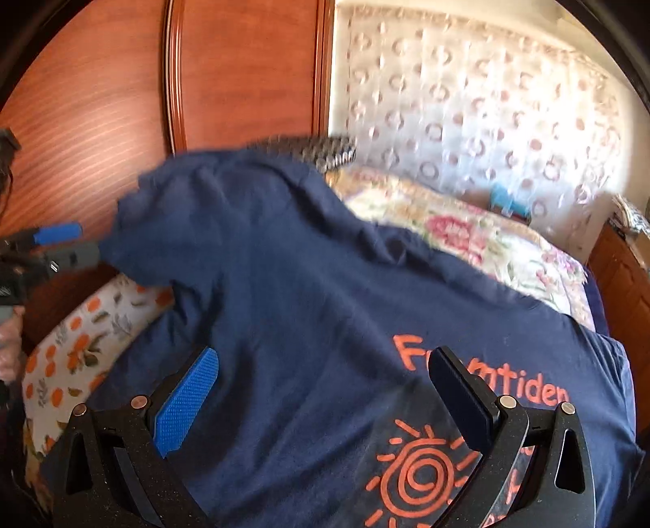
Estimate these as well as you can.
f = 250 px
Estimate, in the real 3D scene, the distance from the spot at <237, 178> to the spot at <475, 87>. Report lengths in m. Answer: 1.832 meters.
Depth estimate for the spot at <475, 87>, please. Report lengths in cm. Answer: 112.9 centimeters.
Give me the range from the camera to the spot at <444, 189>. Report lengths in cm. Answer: 171.2 centimeters.
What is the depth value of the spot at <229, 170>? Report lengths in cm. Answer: 29.6 centimeters.
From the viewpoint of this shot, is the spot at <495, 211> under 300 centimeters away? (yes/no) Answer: Yes.
